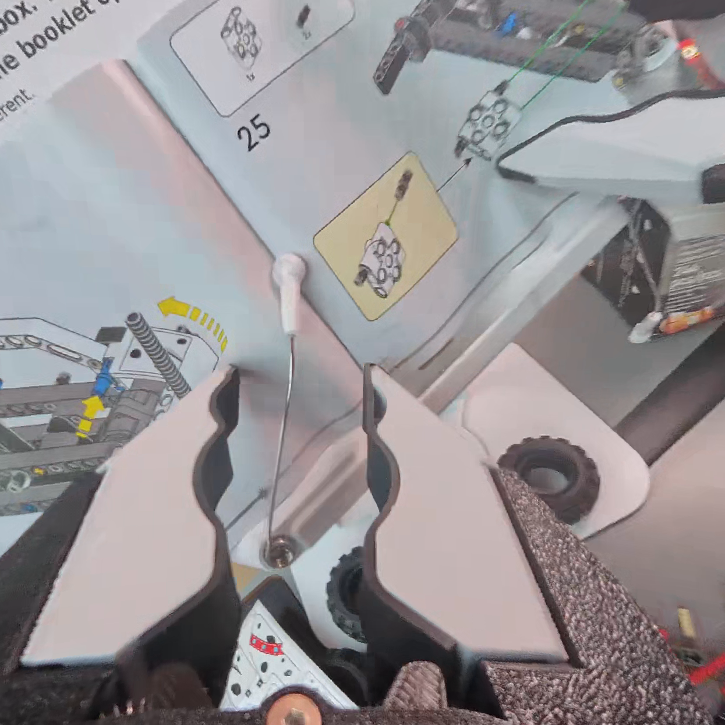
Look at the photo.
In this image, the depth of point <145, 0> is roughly 13.3 centimeters.
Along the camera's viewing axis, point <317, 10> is 15.3 centimeters out.
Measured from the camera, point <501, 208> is 18.8 centimeters away.
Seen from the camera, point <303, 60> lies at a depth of 15.2 centimeters.
